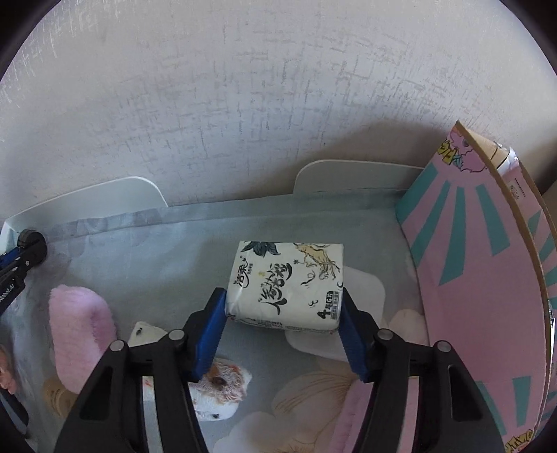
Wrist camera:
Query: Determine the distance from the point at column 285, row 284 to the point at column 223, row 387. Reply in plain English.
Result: I get 6.1 centimeters.
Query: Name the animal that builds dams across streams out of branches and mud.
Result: The beaver
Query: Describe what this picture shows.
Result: A black gripper holds a white item with a dark and tan pattern on top, above a grey surface with pink and white objects on it and a pink and teal box at the right.
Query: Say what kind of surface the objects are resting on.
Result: They are resting on a smooth grey surface.
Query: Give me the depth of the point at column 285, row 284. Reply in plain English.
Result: Estimated at 10.3 centimeters.
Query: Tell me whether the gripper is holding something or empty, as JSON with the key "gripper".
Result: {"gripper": "holding something"}
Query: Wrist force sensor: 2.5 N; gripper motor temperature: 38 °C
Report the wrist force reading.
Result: 2.5 N
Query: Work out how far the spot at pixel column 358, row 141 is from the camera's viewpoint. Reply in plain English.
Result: Close to 12.5 centimeters.
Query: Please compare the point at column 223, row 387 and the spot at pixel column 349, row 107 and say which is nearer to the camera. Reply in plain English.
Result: Pretty sure it's the point at column 223, row 387.
